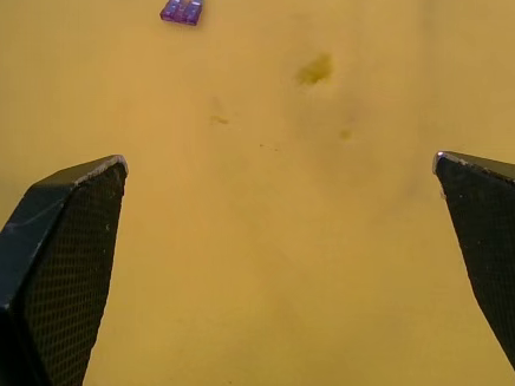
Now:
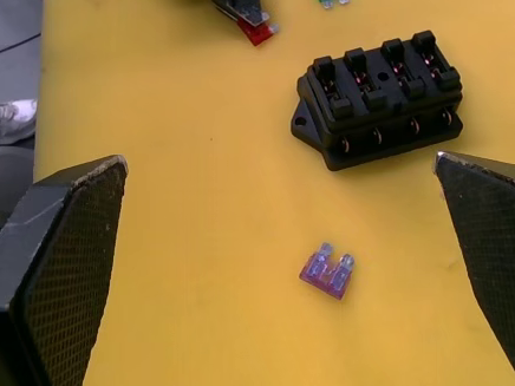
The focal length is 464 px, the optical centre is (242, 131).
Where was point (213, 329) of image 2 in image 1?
[99, 74]
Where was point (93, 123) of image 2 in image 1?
out of view
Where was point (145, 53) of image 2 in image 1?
out of view
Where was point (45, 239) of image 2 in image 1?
on the gripper
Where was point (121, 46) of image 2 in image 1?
out of view
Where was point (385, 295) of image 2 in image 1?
[230, 14]
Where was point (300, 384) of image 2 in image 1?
[173, 87]
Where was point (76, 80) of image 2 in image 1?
out of view
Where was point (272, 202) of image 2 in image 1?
out of view
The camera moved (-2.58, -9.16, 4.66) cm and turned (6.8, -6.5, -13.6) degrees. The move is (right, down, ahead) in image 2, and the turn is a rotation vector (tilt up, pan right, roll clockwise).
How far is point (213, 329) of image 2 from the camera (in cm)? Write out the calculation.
Match in image 1: (99, 74)
Lens distortion: small
Corrected for the turn = (99, 74) rotated by (-6.8, 6.5, 13.6) degrees = (166, 105)
Disparity in y = 105 − 329 = -224 px
Pixels from centre = 105 − 131 = -26 px
Depth = (focal length × move down − pixels from centre × move ahead) ÷ disparity = (464 × (-9.16) − (-26) × 4.66) ÷ (-224) = (-4250.24 − (-121.16)) ÷ (-224) = -4129.08 ÷ (-224) = 18.4 cm
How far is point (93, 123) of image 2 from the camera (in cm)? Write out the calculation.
Match in image 1: out of view, so can't triangulate
Depth by eye ≈ 24.3 cm
